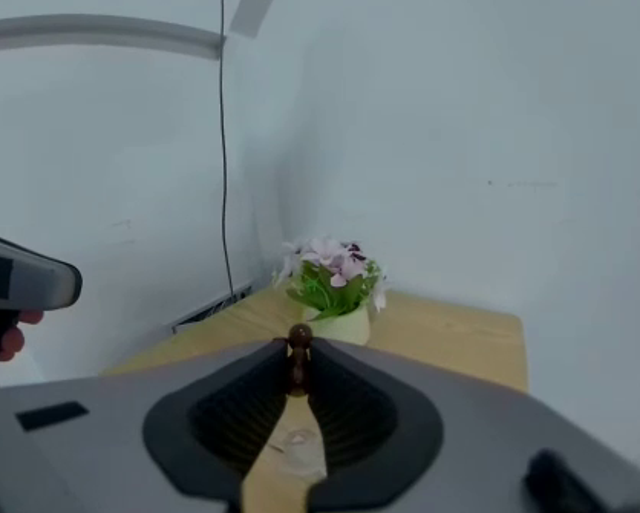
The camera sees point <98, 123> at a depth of 337 mm.
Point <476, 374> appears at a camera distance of 319 mm.
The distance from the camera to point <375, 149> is 495 mm.
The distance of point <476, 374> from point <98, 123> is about 895 mm.
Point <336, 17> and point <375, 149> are 373 mm apart.
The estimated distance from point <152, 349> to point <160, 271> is 218 mm.
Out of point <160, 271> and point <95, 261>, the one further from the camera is point <160, 271>.
